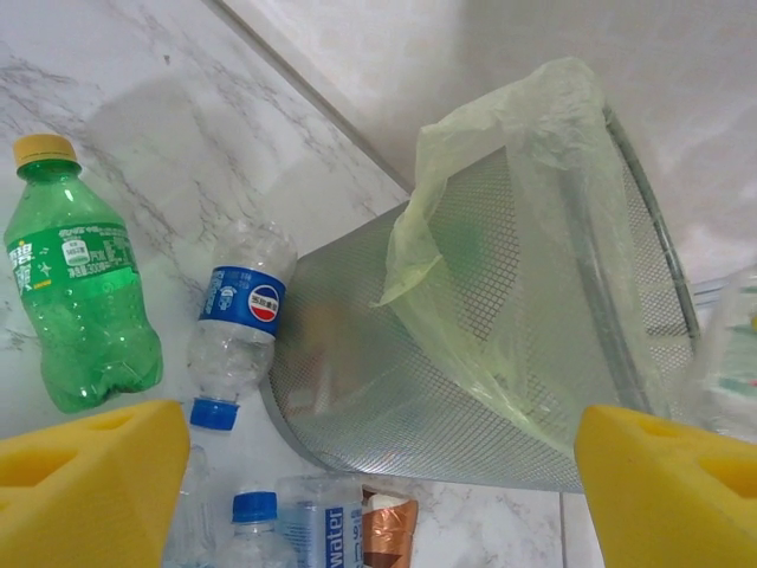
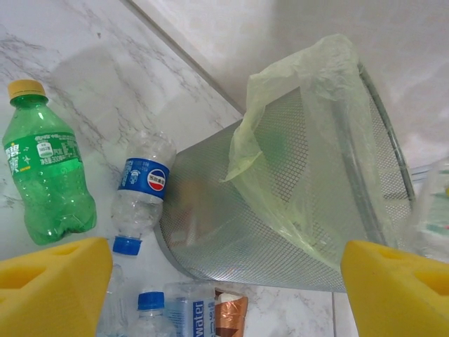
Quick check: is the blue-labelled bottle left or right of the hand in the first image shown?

left

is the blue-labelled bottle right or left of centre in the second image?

left

